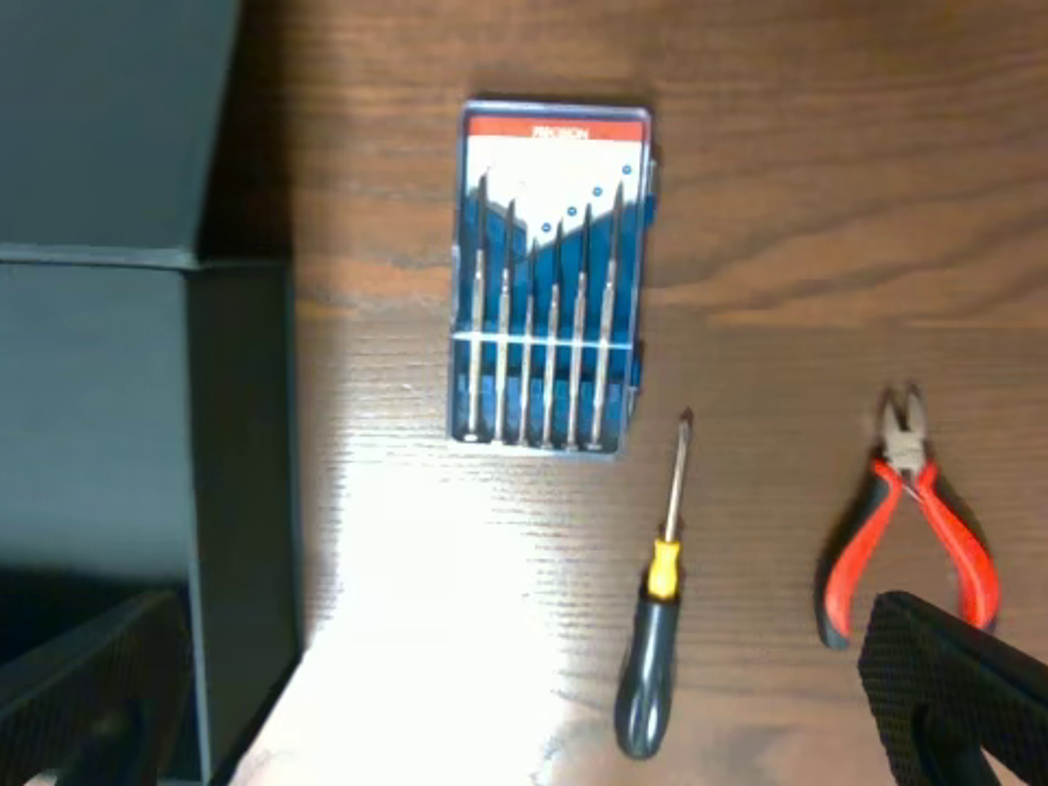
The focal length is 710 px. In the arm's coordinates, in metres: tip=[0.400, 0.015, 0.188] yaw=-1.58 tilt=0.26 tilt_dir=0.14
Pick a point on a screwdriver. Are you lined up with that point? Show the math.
Screwdriver: pixel (649, 669)
Where the gripper would land: (542, 398)
Error right in the picture ≈ 0.045 m
Error up in the picture ≈ -0.114 m
Picture right, in the arm's axes = (cos(yaw), sin(yaw)) = (cos(-1.58), sin(-1.58)) = (-0.009, -1.000)
Picture up, in the arm's axes = (-sin(yaw), cos(yaw)) = (1.000, -0.009)
Move = error right * picture right + error up * picture up = 0.045 * (-0.009, -1.000) + (-0.114) * (1.000, -0.009) = (-0.114, -0.044) m
New position = tip + move = (0.400, 0.015) + (-0.114, -0.044) = (0.286, -0.029) m
Distance to move = sqrt((-0.114)^2 + (-0.044)^2) = 0.122 m
Lined up (within 0.02 m)? 0.122 >= 0.02, so no
